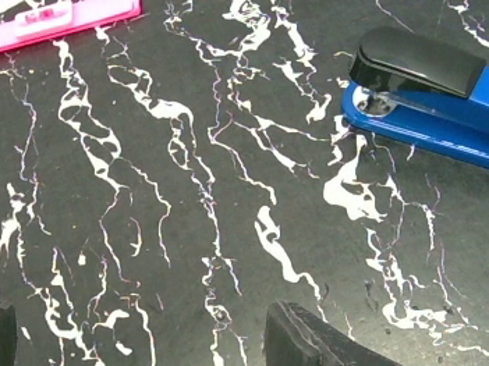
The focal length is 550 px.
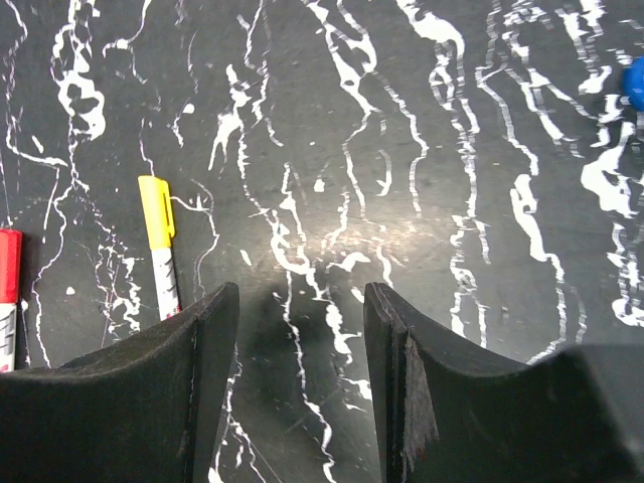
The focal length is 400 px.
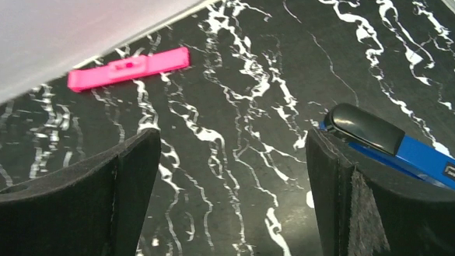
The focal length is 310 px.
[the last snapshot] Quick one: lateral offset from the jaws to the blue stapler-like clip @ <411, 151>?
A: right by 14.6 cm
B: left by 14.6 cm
A
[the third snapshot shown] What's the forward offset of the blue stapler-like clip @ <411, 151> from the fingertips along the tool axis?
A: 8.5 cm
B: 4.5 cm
B
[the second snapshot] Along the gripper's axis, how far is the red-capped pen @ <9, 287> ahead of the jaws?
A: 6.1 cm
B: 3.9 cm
B
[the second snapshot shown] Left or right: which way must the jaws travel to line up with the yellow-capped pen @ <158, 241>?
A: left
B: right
A
